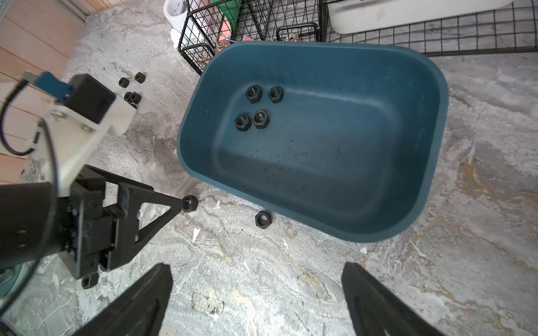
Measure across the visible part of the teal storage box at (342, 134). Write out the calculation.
Physical size ≈ 25.2 cm
Edge pixels: (193, 93), (436, 161)
Size in the image = sqrt((436 - 193)^2 + (161 - 93)^2) = 252 px
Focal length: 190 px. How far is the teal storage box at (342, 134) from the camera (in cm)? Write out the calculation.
Depth = focal length * physical size / size in the image = 190 * 25.2 / 252 = 19.0 cm
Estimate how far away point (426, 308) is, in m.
0.168
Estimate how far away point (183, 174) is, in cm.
29.7
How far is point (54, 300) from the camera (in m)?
0.320
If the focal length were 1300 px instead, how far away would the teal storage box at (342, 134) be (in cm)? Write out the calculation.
Depth = focal length * physical size / size in the image = 1300 * 25.2 / 252 = 130.0 cm
